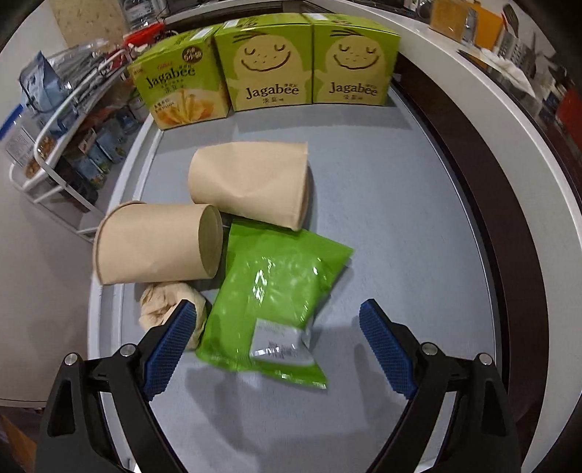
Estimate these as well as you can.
How much farther from the viewer is the surface at [108, 138] than the surface at [425, 330]?

325 mm.

How much farther from the viewer is the grey table at pixel [381, 203] than the beige crumpled wad at pixel [162, 306]?

56 mm.

How much farther from the viewer is the surface at [317, 111] than the surface at [95, 335]?

123 mm.

How much farther from the viewer is the surface at [309, 147] than the surface at [332, 272]?

85 mm.

Quick one: depth of the glossy bright green bag at pixel [276, 291]?

134 mm.

The glossy bright green bag at pixel [276, 291] from the grey table at pixel [381, 203], distance?

124 mm.

